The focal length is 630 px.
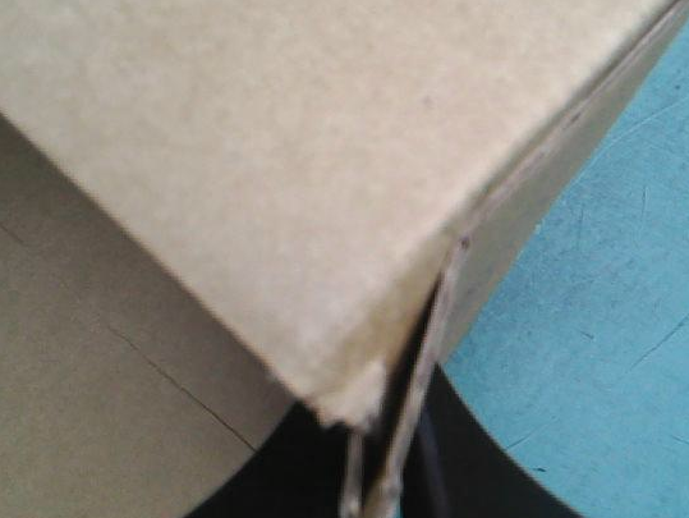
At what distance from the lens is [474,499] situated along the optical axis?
73 millimetres

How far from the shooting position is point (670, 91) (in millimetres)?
280

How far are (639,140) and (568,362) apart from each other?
10.5 centimetres

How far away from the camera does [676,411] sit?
24.7cm

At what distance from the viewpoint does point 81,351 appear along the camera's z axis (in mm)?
253

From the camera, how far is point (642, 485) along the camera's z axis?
24.2 cm

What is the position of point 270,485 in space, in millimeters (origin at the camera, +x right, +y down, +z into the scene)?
(-9, 27, 77)

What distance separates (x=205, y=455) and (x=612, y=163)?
20.8 centimetres

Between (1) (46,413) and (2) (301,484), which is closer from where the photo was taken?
(2) (301,484)

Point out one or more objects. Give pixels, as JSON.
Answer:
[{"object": "box", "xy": [276, 120]}]

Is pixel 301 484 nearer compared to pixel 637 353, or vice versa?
pixel 301 484

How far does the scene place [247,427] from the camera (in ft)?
0.811

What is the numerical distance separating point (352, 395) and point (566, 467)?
186mm

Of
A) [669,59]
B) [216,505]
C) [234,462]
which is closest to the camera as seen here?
[216,505]

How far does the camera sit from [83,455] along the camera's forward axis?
0.815ft

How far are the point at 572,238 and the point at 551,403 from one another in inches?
2.73

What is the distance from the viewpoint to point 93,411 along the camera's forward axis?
250mm

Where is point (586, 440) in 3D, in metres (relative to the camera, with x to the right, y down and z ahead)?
(0.094, 0.070, 0.247)
